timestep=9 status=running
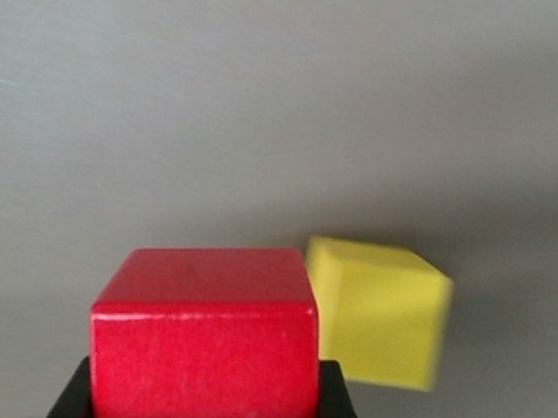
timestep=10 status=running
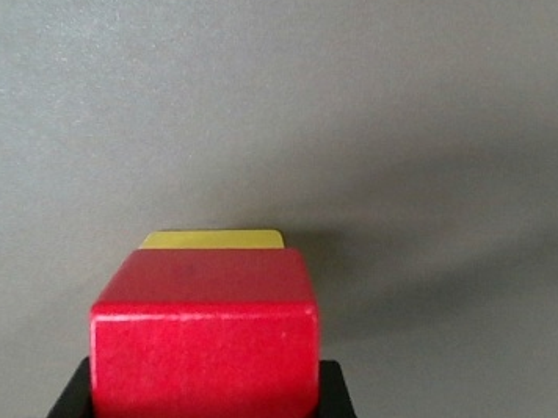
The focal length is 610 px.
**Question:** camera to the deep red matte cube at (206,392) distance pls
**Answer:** approximately 135 millimeters

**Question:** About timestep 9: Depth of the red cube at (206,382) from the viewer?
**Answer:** approximately 134 millimeters

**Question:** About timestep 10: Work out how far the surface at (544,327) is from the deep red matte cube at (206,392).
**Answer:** approximately 159 millimeters

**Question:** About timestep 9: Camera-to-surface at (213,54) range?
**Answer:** approximately 281 millimeters

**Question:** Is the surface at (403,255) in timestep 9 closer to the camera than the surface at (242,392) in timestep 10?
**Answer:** no

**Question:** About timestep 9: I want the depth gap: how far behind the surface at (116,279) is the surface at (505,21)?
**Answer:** approximately 137 millimeters

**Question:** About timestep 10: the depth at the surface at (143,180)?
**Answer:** approximately 224 millimeters

